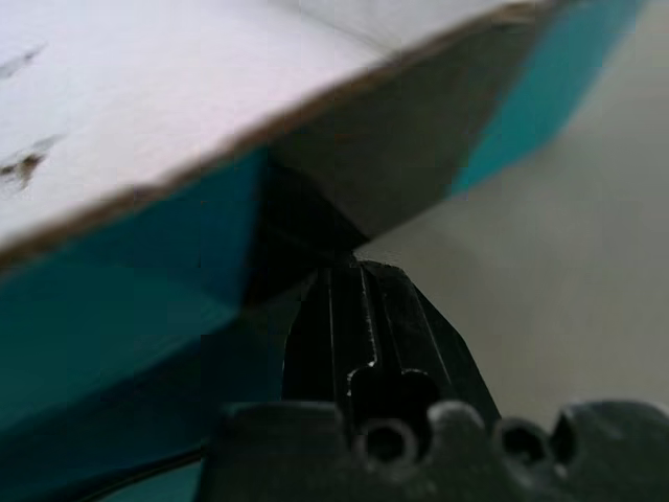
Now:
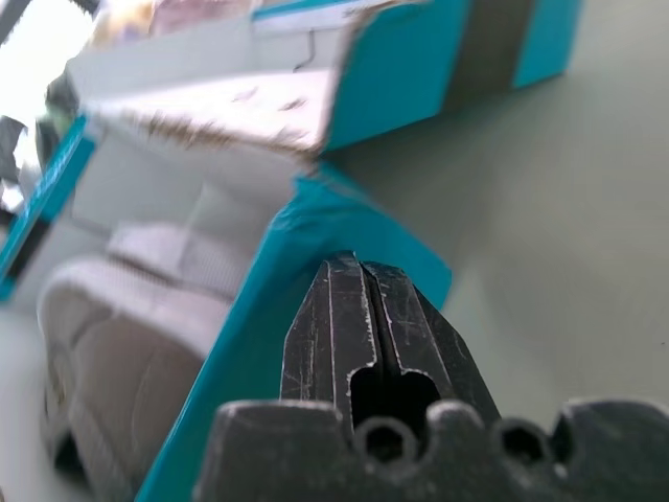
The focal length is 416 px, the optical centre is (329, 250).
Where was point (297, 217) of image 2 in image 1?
moved
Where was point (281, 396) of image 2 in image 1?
on the gripper
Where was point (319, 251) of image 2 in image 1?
moved
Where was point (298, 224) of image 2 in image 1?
moved
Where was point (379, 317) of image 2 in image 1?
on the gripper
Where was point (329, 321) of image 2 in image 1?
on the gripper
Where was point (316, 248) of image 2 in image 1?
moved
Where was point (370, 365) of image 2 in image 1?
on the gripper
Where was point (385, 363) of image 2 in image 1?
on the gripper
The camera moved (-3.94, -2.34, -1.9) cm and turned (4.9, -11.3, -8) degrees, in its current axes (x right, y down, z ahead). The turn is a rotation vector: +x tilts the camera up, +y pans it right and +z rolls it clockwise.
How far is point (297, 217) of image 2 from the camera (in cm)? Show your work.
Match in image 1: it moved, so can't triangulate
Estimated depth: about 8.4 cm
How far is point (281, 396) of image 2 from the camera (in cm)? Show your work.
Match in image 1: it moves with the camera, so can't triangulate
Estimated depth: about 5.9 cm
